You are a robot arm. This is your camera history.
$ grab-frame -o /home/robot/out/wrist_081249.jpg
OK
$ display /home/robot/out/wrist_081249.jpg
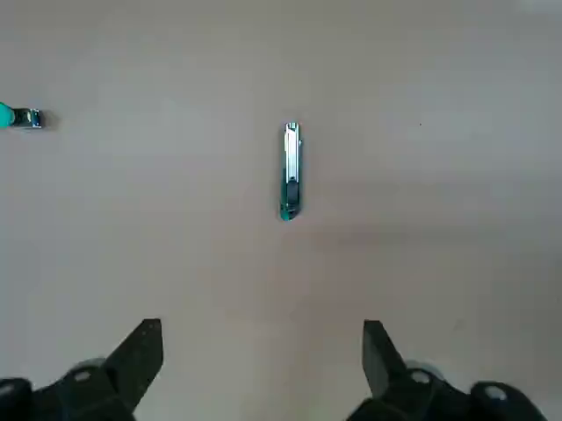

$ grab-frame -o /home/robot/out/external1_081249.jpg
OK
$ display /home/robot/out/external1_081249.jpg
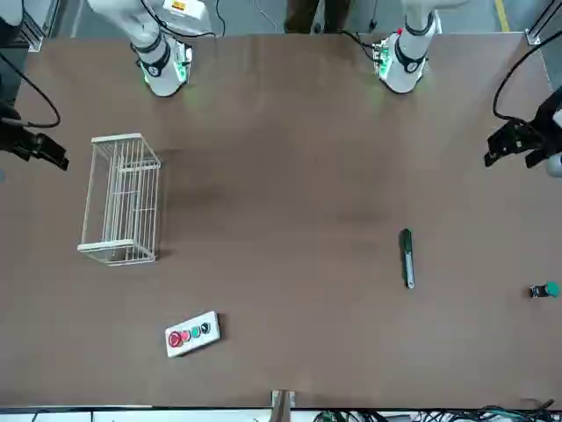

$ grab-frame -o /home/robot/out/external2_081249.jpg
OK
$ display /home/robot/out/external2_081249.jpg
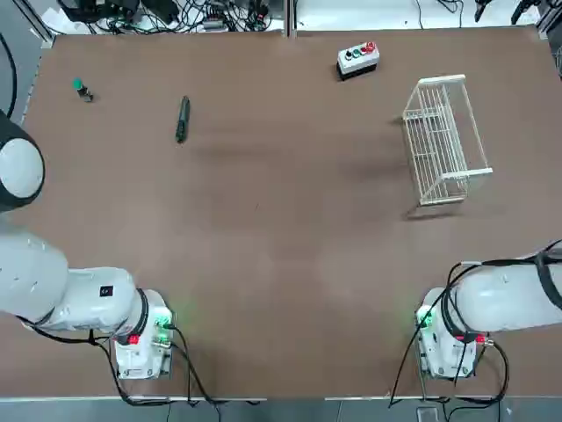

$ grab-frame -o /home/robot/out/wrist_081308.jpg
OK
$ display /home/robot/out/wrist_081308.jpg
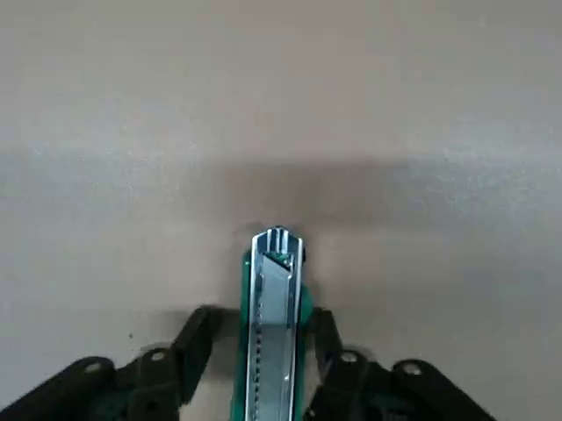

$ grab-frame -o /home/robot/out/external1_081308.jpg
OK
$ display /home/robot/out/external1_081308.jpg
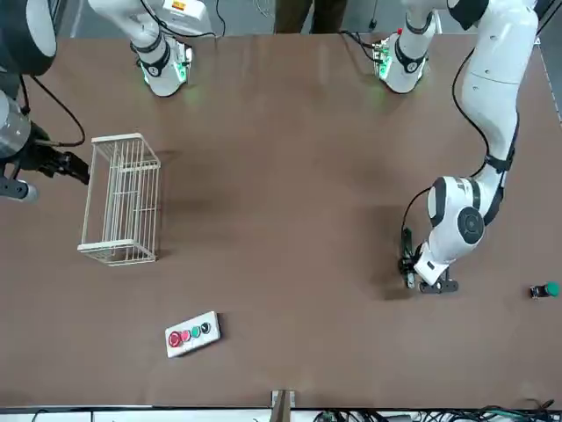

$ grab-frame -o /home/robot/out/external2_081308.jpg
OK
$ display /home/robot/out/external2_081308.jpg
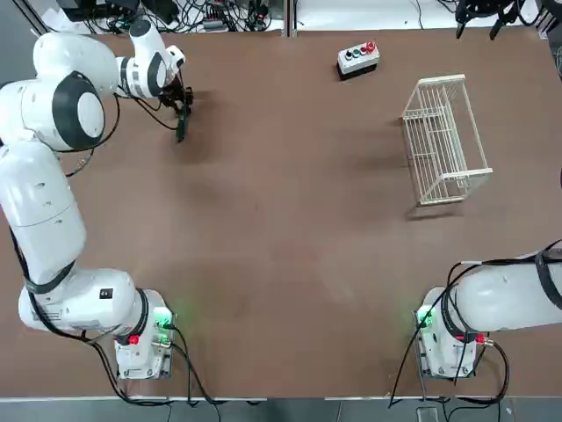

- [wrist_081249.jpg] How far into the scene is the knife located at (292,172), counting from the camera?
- I'd say 597 mm.
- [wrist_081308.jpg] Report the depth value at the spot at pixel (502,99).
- 149 mm from the camera.
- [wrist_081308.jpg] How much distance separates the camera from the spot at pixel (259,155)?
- The spot at pixel (259,155) sits about 149 mm away.
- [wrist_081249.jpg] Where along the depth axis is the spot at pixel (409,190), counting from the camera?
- Roughly 617 mm from the viewpoint.
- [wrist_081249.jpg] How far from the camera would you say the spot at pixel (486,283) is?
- The depth is 649 mm.
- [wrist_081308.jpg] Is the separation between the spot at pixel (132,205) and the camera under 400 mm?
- Yes
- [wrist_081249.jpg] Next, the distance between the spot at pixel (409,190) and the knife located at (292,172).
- roughly 217 mm
